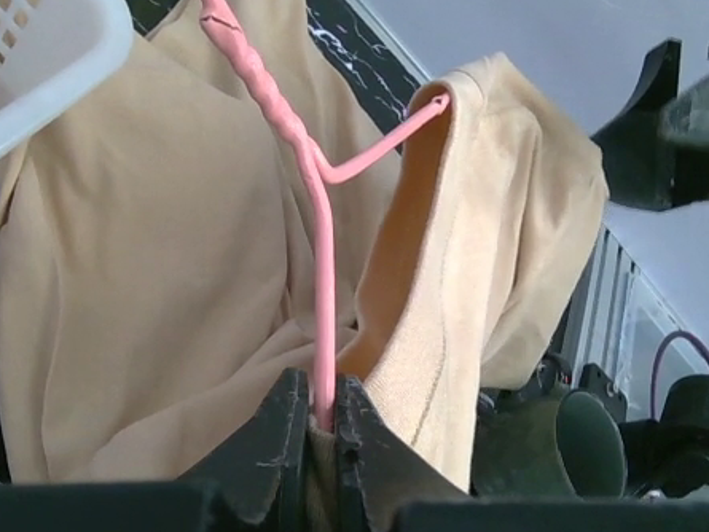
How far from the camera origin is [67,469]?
279 mm

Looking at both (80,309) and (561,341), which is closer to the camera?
(80,309)

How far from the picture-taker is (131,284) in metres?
0.322

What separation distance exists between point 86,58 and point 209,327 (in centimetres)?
14.5

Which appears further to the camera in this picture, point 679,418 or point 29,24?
point 679,418

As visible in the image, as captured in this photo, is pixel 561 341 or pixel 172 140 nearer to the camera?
pixel 172 140

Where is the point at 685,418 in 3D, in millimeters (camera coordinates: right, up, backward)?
(266, -123, -497)

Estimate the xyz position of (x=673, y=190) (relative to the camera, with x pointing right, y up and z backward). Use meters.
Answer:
(0.186, 0.044, -0.369)

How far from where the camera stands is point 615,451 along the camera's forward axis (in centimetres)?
46.8

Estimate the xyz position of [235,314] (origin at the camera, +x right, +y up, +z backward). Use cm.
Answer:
(-6.6, -2.7, -34.2)

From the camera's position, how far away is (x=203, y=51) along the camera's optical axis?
42.4 centimetres

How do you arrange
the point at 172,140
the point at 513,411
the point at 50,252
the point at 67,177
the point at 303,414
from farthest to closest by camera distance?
the point at 513,411 > the point at 172,140 > the point at 67,177 > the point at 50,252 > the point at 303,414

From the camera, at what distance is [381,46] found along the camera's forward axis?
60.7 centimetres

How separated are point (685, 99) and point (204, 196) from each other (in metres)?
0.252

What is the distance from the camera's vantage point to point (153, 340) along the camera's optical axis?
0.327 meters

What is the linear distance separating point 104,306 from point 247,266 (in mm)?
82

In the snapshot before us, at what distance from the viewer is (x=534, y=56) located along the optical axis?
67.2 cm

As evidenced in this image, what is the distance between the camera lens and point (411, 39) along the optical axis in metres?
0.668

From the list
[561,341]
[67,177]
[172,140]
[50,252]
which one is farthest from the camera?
[561,341]

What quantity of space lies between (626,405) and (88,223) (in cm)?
56.9

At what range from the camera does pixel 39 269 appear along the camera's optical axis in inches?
11.50

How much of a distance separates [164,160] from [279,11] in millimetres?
175

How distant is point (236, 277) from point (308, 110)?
161 mm
